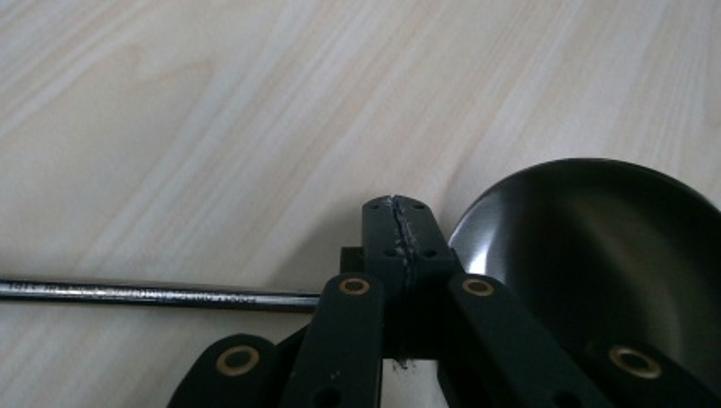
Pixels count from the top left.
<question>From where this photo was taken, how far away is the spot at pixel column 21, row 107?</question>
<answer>Looks like 4.2 inches.</answer>
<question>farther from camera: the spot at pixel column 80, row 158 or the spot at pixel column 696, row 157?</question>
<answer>The spot at pixel column 696, row 157 is the farther one.</answer>
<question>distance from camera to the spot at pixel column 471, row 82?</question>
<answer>5.3 inches from the camera.</answer>
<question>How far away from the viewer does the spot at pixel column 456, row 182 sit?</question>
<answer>I'd estimate 4.9 inches.</answer>
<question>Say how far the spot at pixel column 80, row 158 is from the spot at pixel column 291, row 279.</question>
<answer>Close to 2.8 inches.</answer>
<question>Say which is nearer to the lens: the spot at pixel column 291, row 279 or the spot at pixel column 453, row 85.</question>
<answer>That's the spot at pixel column 291, row 279.</answer>
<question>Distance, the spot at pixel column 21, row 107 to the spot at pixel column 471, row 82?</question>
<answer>I'd say 5.7 inches.</answer>
